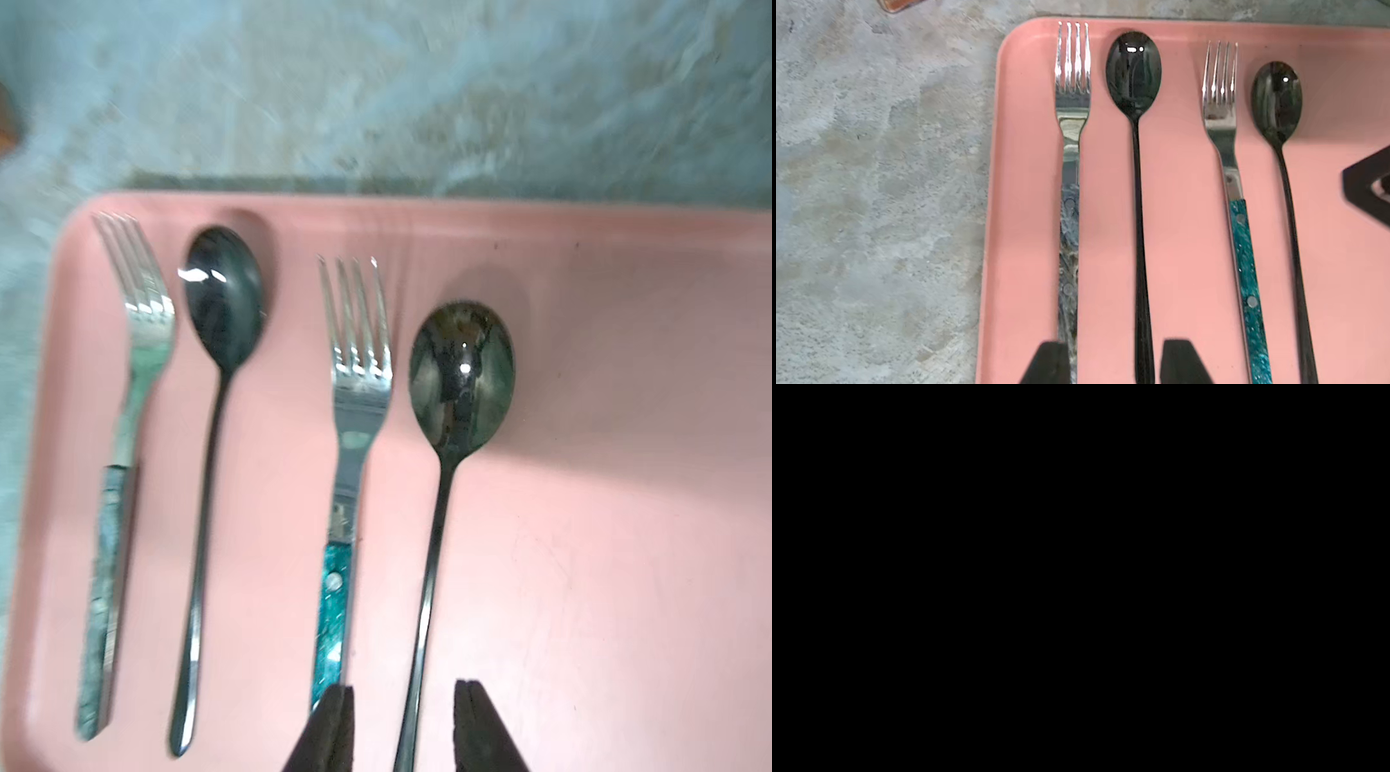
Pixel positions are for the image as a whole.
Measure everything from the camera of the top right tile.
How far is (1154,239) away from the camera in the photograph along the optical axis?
0.25 meters

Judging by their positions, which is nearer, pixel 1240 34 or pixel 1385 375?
pixel 1385 375

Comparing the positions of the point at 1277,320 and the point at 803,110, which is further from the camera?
the point at 803,110

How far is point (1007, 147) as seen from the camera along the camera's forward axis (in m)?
0.26

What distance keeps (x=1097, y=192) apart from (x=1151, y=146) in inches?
1.87

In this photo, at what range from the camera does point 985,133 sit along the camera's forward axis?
263mm

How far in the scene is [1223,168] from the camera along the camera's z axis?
259 millimetres

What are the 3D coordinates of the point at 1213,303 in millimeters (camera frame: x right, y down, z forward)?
(80, 62, 244)

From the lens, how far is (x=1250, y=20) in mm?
290

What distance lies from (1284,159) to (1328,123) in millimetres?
50

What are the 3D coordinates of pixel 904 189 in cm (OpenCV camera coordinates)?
(-10.9, -0.3, 25.5)

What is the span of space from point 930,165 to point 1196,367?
0.710ft

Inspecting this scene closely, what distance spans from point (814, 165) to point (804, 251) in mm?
48

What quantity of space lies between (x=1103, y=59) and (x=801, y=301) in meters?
0.22

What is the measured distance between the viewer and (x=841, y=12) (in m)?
0.28

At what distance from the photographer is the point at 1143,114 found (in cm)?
26.8

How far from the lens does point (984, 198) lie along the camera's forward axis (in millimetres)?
254

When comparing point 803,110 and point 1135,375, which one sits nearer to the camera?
point 1135,375

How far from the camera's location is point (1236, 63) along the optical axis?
27.5 centimetres

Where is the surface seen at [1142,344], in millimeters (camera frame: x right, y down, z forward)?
(35, 80, 237)
